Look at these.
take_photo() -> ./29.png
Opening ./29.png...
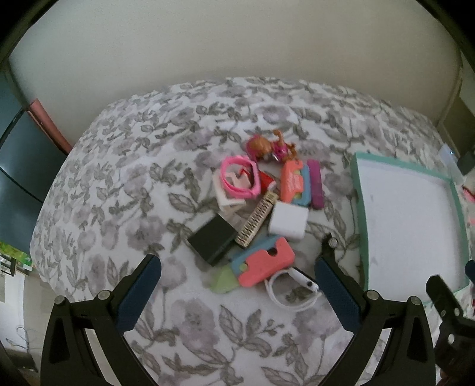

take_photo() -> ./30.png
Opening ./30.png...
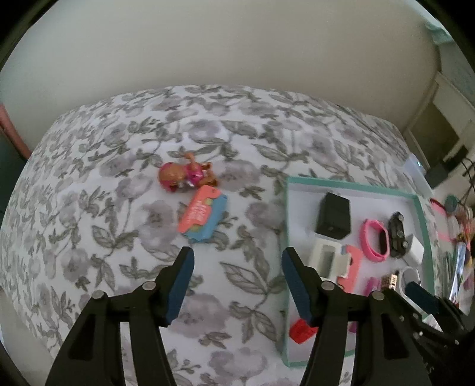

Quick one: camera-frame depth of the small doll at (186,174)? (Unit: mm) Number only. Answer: 232
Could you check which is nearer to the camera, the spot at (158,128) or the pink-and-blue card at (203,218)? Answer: pink-and-blue card at (203,218)
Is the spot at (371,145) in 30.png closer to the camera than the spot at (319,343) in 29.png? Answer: nope
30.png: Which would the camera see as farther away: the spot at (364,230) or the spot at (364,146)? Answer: spot at (364,146)
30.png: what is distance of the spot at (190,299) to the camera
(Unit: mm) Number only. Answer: 186
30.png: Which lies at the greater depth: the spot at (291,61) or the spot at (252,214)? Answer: spot at (291,61)
